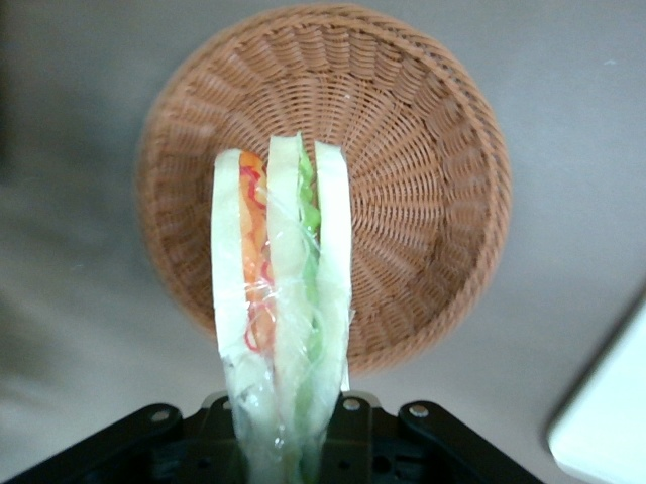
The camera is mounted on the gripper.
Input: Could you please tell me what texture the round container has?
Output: Woven wicker texture
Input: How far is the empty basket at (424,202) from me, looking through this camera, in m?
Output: 0.334
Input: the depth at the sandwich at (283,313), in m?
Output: 0.113
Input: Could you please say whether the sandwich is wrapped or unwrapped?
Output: It is wrapped in clear plastic.
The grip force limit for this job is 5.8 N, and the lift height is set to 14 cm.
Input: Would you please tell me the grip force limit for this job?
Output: The grip force limit is 5.8 N.
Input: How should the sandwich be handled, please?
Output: Please hold it gently so that the soft bread and filling aren't squashed.
